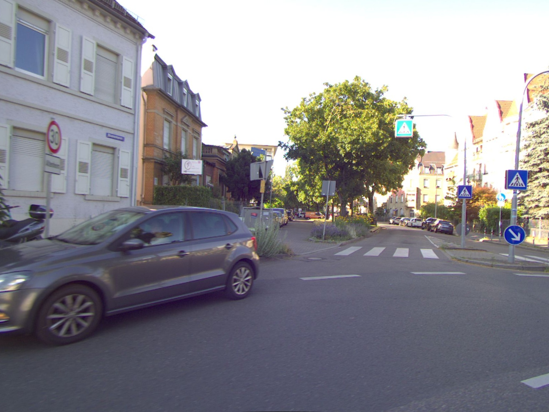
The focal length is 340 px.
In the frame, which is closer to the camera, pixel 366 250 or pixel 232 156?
pixel 366 250

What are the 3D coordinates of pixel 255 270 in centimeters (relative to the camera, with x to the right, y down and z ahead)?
(-31, 104, 571)

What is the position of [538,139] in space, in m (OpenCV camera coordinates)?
(19.84, -4.76, 24.91)

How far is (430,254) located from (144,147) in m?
16.3

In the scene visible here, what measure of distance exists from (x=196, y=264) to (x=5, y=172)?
9286 mm

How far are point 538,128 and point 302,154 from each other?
18.3 meters

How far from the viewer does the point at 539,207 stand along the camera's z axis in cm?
2543

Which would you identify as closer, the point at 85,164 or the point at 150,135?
the point at 85,164

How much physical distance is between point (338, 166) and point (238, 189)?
11.0 metres

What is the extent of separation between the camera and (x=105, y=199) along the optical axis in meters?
13.3

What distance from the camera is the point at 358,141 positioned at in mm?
22911

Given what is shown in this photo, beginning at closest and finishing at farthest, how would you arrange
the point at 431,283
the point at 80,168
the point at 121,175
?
the point at 431,283
the point at 80,168
the point at 121,175

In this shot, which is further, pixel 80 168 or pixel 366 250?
pixel 366 250

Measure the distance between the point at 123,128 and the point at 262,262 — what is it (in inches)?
425

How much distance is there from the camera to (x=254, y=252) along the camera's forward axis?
18.7 ft

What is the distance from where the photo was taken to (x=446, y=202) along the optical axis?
174ft

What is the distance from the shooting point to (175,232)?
5.17 metres

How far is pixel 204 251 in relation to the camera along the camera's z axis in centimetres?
483

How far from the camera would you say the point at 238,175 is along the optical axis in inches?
1236

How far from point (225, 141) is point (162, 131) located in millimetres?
57059

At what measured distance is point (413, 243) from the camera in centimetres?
1898

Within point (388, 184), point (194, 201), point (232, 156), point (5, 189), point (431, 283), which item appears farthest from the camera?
point (232, 156)

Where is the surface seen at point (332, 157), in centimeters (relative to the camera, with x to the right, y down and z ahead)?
(432, -348, 2516)
